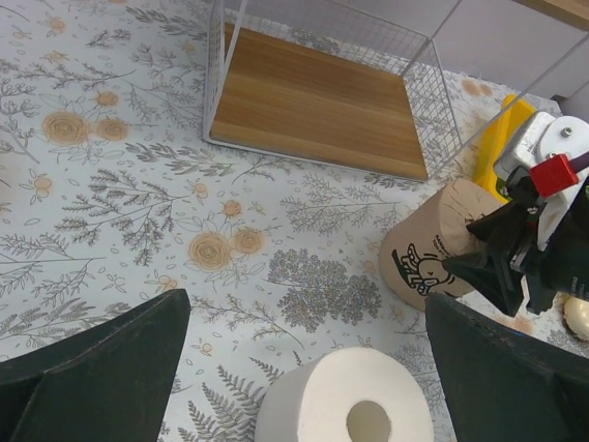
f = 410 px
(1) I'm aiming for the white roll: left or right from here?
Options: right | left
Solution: right
